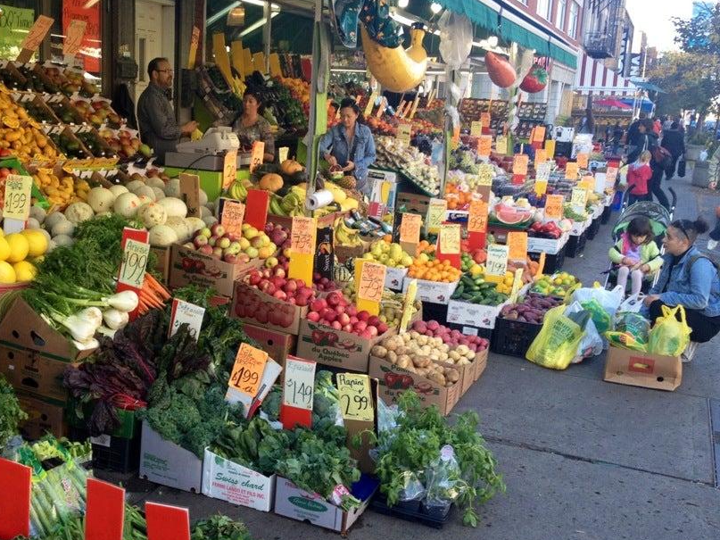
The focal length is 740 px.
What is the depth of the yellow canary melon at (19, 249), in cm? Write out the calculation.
Edge pixels: (17, 232), (17, 262)
True size ≈ 17.4 cm
Apparent size = 262 − 232 = 30 px
Distance = focal length × true size ÷ apparent size = 740 × 17.4 ÷ 30 = 429.2 cm
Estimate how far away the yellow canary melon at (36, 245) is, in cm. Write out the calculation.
Edge pixels: (35, 229), (35, 258)
True size ≈ 17.4 cm
Apparent size = 258 − 229 = 29 px
Distance = focal length × true size ÷ apparent size = 740 × 17.4 ÷ 29 = 444.0 cm
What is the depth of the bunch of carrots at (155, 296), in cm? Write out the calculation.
Edge pixels: (145, 272), (145, 312)
True size ≈ 25.0 cm
Apparent size = 312 − 272 = 40 px
Distance = focal length × true size ÷ apparent size = 740 × 25.0 ÷ 40 = 462.5 cm
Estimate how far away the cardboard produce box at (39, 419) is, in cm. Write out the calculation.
Edge pixels: (21, 425), (67, 425)
True size ≈ 25.2 cm
Apparent size = 67 − 21 = 46 px
Distance = focal length × true size ÷ apparent size = 740 × 25.2 ÷ 46 = 405.4 cm
